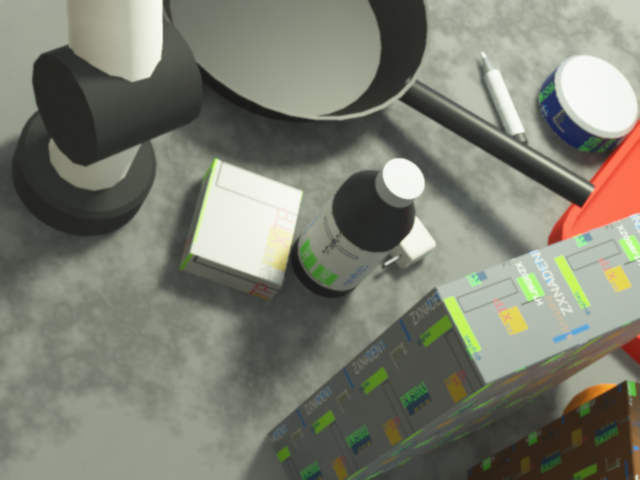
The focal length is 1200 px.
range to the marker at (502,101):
1.04 m
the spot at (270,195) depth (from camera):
0.88 m
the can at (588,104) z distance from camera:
1.04 m
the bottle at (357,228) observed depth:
0.82 m
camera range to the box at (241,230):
0.86 m
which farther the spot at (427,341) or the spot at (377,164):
the spot at (377,164)
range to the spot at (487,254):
0.97 m
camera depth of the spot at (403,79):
0.97 m
